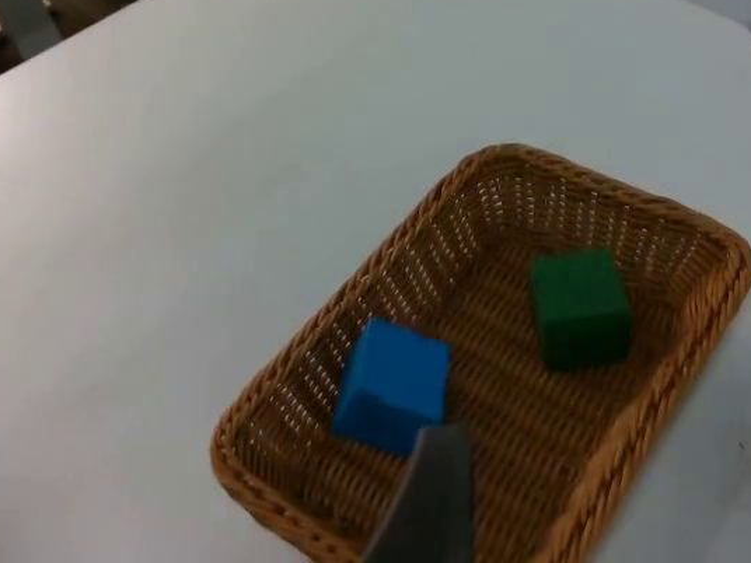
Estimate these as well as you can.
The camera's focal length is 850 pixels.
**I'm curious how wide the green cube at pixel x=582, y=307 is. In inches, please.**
2.1 inches.

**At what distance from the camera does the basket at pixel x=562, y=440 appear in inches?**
19.3 inches.

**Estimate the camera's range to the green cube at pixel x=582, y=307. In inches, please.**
19.1 inches.

